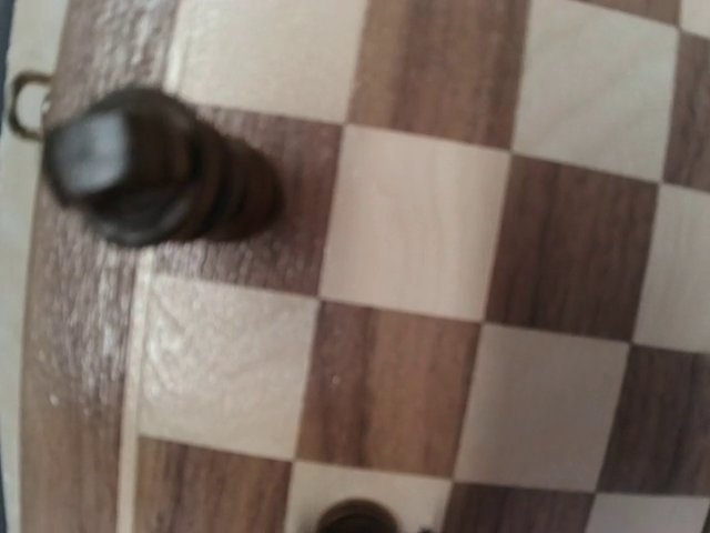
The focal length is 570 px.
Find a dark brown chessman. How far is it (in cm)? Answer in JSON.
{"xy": [146, 171], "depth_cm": 4.5}
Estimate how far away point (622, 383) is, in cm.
10.1
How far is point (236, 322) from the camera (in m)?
0.099
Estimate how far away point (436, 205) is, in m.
0.097
